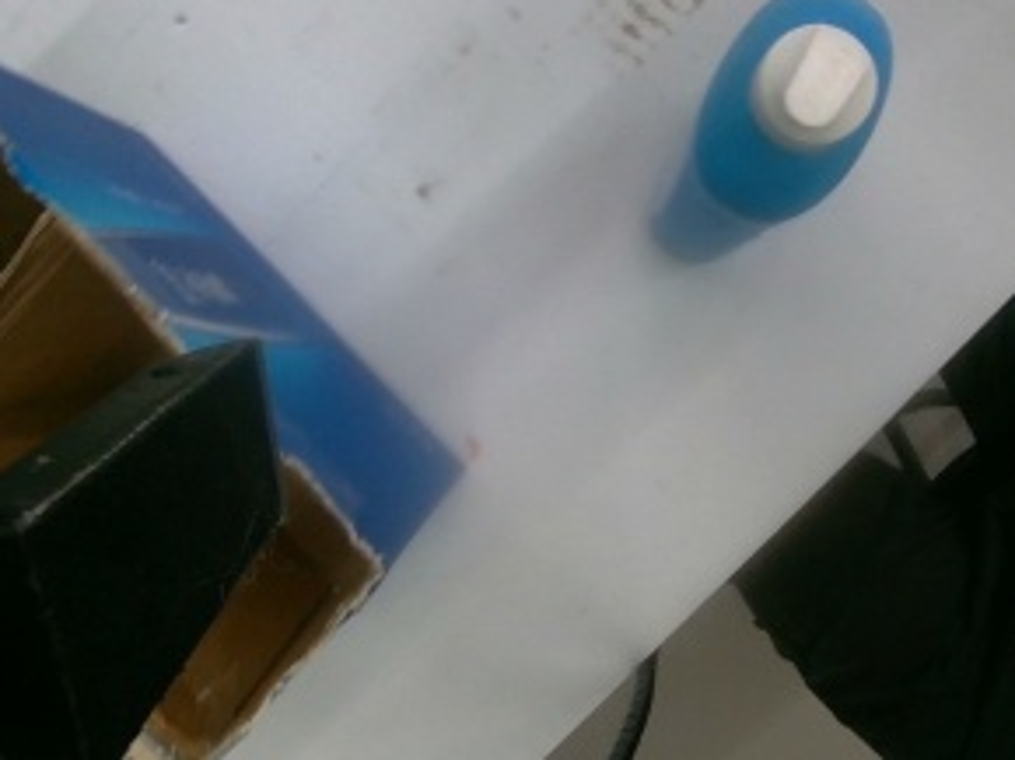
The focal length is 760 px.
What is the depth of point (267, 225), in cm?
39.7
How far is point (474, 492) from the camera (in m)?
0.40
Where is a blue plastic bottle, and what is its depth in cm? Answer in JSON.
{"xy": [799, 89], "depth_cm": 20.1}
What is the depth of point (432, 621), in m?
0.40
